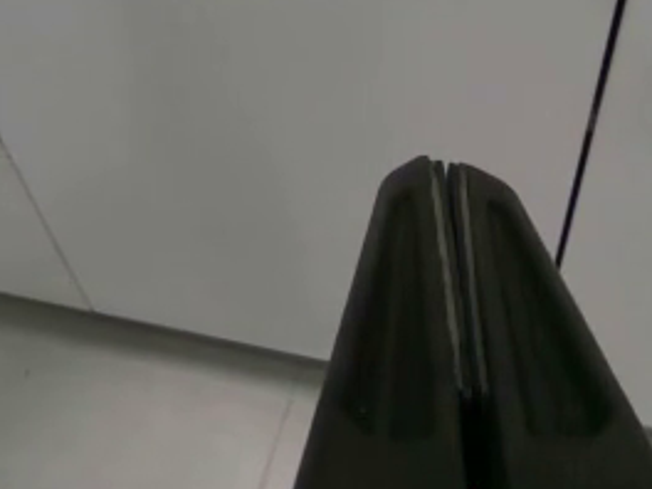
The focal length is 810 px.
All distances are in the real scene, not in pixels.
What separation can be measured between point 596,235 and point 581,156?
0.072m

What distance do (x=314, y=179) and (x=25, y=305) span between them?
485mm

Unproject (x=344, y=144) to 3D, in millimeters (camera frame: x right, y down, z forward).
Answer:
(13, -62, 499)

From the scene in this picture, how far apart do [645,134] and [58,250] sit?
481 mm

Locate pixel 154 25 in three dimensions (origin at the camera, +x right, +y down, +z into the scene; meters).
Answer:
(-0.096, -0.124, 0.460)

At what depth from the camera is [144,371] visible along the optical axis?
830mm

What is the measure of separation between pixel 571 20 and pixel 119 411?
1.948 feet

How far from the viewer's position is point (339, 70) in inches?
17.82

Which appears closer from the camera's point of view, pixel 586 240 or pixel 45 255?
pixel 586 240

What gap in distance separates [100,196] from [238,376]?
282 mm

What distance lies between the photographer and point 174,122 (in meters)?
0.521

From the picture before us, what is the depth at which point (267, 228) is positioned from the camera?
58.9cm

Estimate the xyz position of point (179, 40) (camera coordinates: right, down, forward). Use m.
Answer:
(-0.083, -0.117, 0.466)

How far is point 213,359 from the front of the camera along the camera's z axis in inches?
32.84

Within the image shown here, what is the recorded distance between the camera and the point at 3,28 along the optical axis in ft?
1.621

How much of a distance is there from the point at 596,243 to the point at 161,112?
293mm

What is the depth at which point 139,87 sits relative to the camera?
50.5cm

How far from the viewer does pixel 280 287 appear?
0.650m

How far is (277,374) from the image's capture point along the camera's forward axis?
820 millimetres
